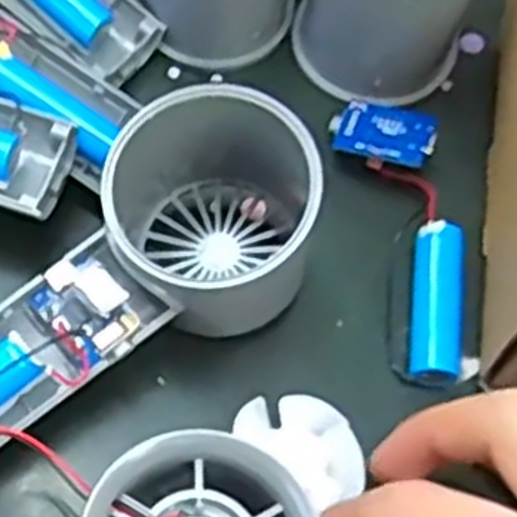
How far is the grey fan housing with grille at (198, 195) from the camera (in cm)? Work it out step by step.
Endpoints: (211, 82), (211, 338)
Physical span ≈ 7.5 cm
Span in pixels = 338 − 82 = 256 px
Focal length ≈ 940 px
Depth = focal length × physical span ÷ span in pixels = 940 × 7.5 ÷ 256 = 27.5 cm
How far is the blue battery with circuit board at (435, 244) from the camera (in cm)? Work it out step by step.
Endpoints: (377, 104), (442, 386)
Physical span ≈ 9.2 cm
Span in pixels = √((442 − 377)² + (386 − 104)²) = 289 px
Depth = focal length × physical span ÷ span in pixels = 940 × 9.2 ÷ 289 = 29.9 cm
